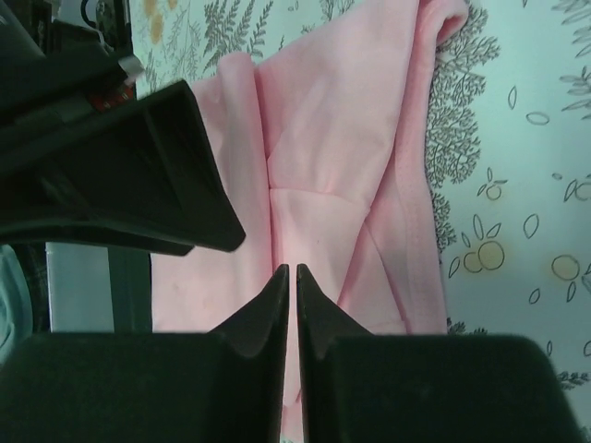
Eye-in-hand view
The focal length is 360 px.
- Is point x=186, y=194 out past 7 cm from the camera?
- yep
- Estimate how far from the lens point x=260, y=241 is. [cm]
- 20.9 cm
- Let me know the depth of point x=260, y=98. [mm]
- 220 mm
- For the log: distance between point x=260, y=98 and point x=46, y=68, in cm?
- 12.3 cm
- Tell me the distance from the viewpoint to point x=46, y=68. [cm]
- 11.6 cm
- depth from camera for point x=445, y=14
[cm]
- 14.8 cm
